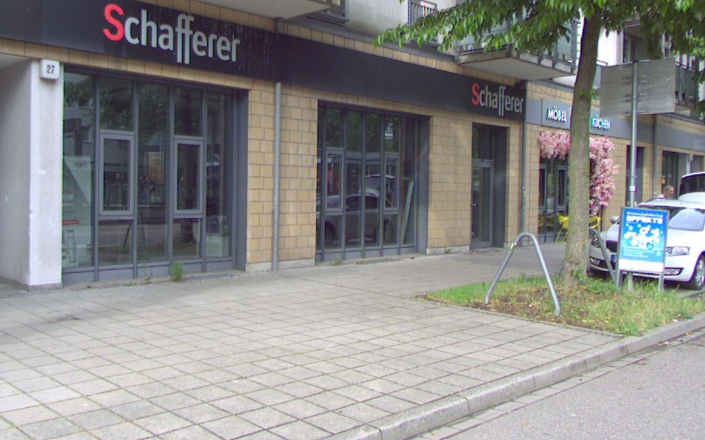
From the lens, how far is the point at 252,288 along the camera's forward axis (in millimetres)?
9172

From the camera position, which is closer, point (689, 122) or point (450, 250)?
point (450, 250)

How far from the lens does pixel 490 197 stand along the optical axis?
59.6ft

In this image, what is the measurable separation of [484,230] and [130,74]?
1193cm

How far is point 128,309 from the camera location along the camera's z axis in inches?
292

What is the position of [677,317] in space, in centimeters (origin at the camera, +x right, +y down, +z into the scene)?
(383, 112, 881)

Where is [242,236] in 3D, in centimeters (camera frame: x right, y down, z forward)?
(-188, 27, 1120)

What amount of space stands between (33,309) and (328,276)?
4.85 m

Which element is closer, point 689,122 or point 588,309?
point 588,309

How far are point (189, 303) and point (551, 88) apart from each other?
14.1m

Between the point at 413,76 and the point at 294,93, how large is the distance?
3.28m

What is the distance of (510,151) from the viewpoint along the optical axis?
17635 millimetres

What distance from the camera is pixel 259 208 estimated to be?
11140 millimetres

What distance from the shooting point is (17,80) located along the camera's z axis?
27.4ft

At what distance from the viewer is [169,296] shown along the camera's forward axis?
832cm

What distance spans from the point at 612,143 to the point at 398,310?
15.8 metres

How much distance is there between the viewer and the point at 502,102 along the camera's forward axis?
16784 millimetres

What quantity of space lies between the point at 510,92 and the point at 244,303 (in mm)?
11087

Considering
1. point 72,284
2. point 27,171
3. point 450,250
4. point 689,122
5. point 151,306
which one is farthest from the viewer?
point 689,122

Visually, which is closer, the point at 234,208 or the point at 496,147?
the point at 234,208

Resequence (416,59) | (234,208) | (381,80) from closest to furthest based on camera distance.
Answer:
(234,208) < (381,80) < (416,59)

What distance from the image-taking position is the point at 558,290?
9558 mm

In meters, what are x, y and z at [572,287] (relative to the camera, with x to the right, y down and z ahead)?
(2.76, 0.83, 9.17)
